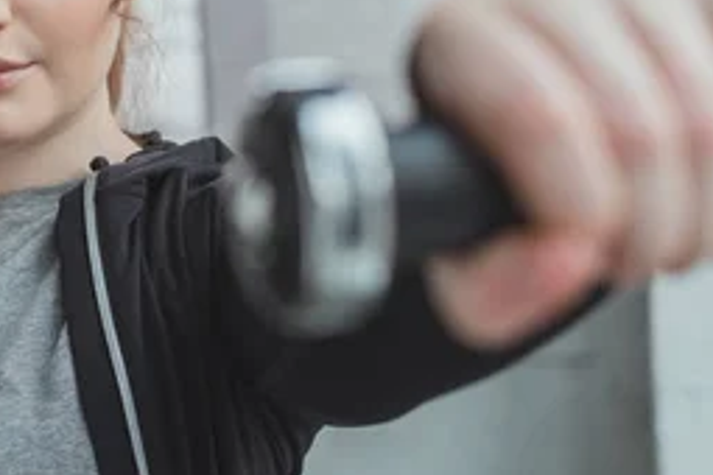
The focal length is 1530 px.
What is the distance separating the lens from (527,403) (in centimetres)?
314

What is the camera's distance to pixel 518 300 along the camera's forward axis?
0.39 metres

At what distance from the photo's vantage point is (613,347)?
3.10 m

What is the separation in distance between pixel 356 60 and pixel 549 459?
0.91 m

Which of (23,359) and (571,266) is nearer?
(571,266)

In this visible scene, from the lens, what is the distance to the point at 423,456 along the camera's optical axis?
126 inches

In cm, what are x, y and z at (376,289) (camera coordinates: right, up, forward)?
(0, -1, 36)

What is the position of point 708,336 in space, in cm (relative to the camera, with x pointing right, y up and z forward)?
(57, -16, 256)

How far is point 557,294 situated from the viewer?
0.38 m

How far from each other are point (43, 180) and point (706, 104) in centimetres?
57

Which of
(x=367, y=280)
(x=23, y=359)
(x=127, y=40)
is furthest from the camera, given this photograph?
(x=127, y=40)

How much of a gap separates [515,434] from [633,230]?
2.82 meters

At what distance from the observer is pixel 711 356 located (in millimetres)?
2565

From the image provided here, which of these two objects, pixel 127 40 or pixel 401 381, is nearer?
pixel 401 381

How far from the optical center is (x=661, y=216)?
37 cm

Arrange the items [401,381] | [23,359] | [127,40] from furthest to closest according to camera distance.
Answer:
[127,40], [23,359], [401,381]

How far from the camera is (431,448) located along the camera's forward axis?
125 inches

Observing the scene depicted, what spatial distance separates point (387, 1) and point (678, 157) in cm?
288

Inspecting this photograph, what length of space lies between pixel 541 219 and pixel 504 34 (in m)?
0.05

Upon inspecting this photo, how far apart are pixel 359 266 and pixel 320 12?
9.59ft

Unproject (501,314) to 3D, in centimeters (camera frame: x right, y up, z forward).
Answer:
(4, -2, 39)

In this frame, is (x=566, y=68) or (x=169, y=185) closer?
(x=566, y=68)

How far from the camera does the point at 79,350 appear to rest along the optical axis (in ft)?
2.49
